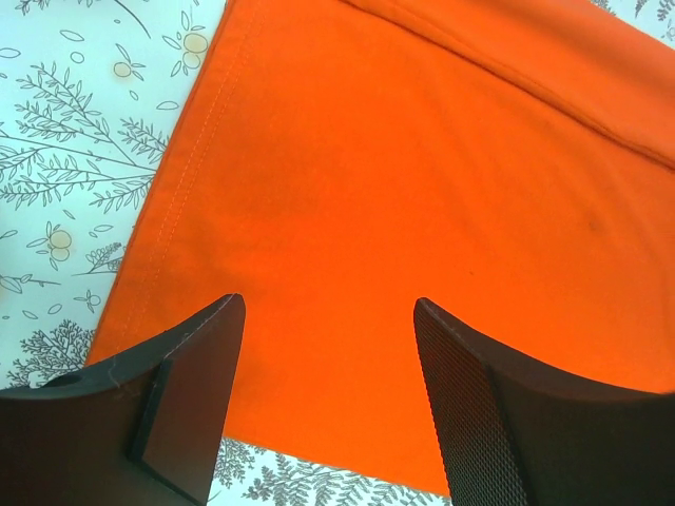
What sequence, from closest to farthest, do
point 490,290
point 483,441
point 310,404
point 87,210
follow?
point 483,441
point 87,210
point 310,404
point 490,290

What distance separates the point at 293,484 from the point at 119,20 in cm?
28.4

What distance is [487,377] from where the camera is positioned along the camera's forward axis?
0.258 feet

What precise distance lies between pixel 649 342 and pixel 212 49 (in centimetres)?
36.6

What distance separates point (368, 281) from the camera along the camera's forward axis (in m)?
0.26

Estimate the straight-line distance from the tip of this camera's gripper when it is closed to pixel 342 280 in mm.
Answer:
104

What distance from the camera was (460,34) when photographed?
26.0 centimetres

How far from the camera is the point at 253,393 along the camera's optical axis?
9.55 inches

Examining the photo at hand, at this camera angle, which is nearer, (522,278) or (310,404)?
(310,404)

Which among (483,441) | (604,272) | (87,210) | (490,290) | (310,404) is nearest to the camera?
(483,441)

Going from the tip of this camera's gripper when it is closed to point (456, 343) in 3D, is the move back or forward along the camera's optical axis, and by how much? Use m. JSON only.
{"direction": "back", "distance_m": 0.051}

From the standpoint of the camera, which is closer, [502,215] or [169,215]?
[169,215]

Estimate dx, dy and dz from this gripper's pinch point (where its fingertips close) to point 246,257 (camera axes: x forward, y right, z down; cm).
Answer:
(9.0, -4.7, -1.7)

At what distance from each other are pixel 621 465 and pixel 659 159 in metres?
0.34

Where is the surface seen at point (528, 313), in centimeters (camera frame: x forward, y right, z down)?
(28.4, 13.8, 3.9)

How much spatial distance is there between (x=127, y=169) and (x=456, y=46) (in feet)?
0.70

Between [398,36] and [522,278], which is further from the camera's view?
[522,278]

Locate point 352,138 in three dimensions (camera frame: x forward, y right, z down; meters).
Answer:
(0.251, 0.014, -0.072)

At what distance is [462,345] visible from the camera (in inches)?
3.81

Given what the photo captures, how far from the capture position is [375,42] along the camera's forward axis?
0.825ft

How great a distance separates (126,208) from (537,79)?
0.27m

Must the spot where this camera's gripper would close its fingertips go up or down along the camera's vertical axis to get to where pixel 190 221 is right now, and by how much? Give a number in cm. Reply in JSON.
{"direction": "up", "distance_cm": 3.8}

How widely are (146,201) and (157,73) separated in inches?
2.81

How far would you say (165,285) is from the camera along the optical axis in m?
0.23

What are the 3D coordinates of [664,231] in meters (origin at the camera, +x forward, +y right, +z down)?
(0.308, 0.253, -0.019)

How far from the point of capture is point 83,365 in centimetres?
22.3

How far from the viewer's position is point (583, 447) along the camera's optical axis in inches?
2.07
